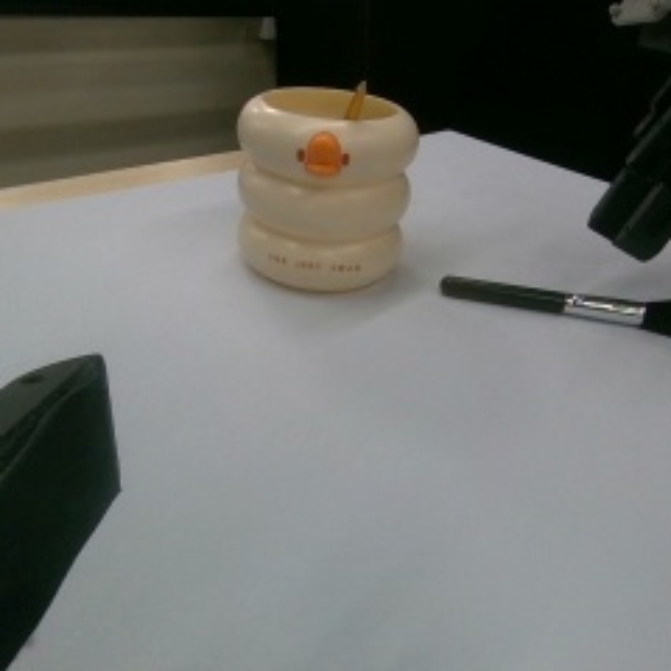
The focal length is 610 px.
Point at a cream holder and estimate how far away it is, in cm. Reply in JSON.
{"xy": [322, 174], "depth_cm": 31.1}
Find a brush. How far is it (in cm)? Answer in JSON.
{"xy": [664, 317], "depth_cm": 34.9}
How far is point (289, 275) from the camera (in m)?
0.350
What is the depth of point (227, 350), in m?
0.303
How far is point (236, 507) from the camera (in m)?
0.221
